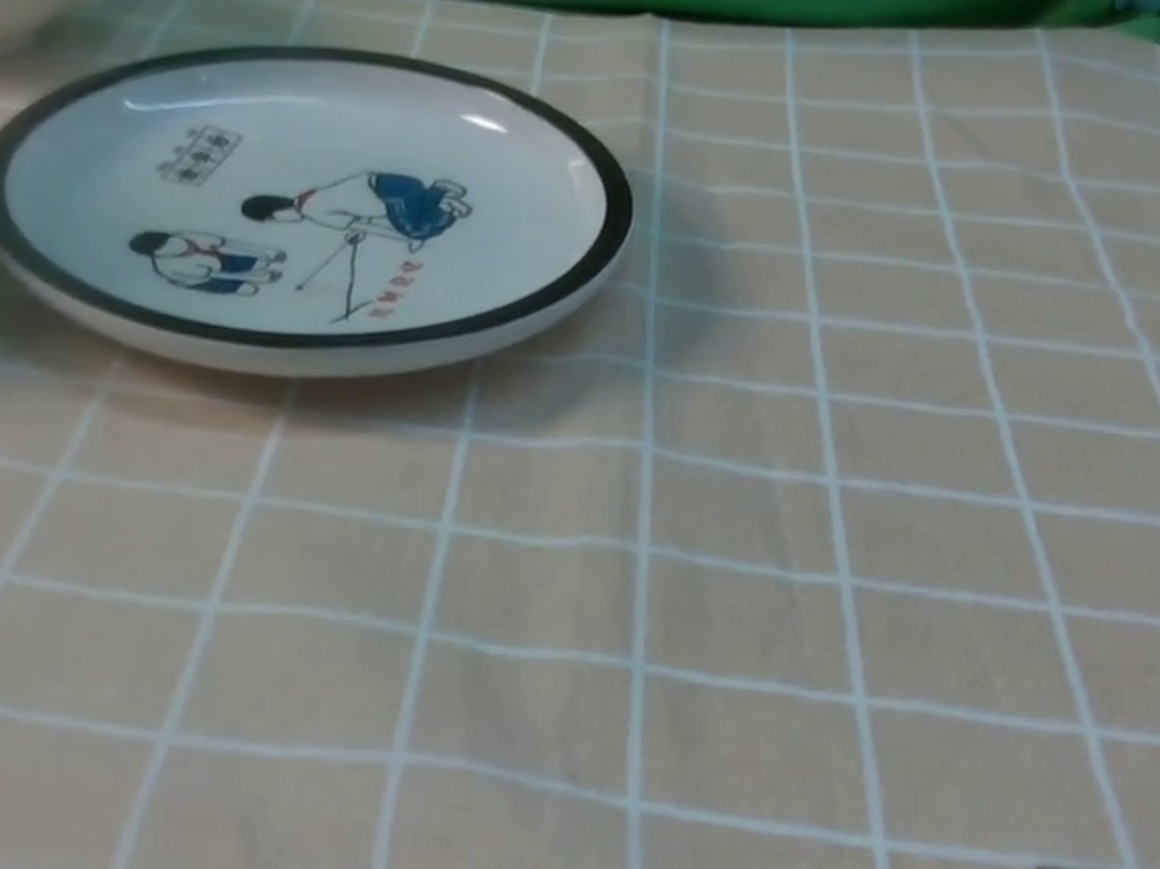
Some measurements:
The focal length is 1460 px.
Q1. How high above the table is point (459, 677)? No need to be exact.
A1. 0.00m

